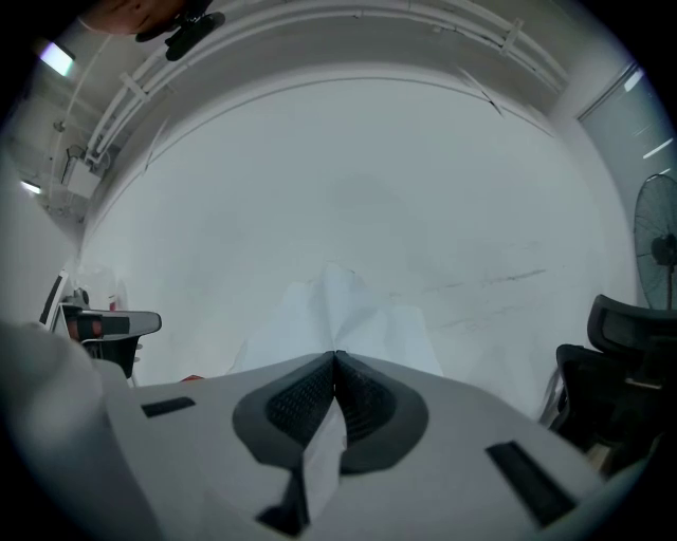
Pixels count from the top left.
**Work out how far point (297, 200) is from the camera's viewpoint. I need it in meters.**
0.45 meters

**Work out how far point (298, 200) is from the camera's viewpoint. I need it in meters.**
0.45 meters

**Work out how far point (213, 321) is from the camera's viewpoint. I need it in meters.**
0.43 meters

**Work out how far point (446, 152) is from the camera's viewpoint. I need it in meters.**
0.44 meters

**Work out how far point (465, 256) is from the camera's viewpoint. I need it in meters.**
0.39 meters

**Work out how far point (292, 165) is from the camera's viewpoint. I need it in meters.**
0.47 meters

